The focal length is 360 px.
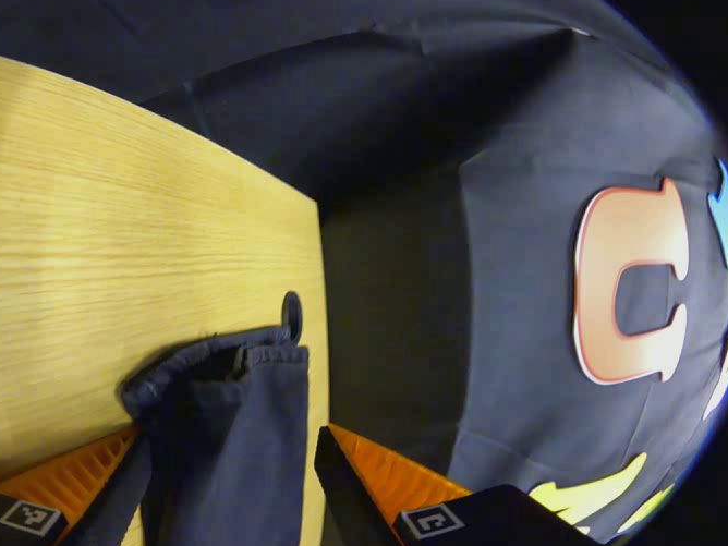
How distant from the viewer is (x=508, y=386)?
14.98 inches

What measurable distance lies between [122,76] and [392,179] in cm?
43.7

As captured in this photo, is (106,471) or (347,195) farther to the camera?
(347,195)

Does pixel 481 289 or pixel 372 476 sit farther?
pixel 481 289

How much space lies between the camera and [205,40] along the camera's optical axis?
0.35m

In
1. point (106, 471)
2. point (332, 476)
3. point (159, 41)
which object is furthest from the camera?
point (159, 41)

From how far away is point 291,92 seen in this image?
436 mm

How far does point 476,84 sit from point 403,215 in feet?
0.79

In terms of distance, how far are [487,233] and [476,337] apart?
0.427 feet

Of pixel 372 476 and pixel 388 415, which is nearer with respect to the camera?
pixel 372 476

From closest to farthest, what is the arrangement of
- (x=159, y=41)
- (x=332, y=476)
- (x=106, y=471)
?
1. (x=106, y=471)
2. (x=332, y=476)
3. (x=159, y=41)

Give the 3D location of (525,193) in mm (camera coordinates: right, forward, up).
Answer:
(201, 377, 105)

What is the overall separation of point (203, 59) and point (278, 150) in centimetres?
19.9

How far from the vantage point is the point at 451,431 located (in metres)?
0.39

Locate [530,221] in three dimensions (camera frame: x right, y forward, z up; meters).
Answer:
(0.202, 0.377, 0.068)

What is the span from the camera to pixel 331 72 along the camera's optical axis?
42.3cm

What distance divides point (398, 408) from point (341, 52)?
542 mm

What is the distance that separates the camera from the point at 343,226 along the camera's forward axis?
0.44 m

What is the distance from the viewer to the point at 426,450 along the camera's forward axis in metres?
0.39

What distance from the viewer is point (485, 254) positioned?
38.5 cm

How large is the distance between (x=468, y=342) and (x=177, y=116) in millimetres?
561

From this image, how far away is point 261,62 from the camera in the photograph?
414 millimetres

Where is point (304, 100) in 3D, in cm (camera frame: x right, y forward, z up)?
(-6.4, 44.0, 27.9)
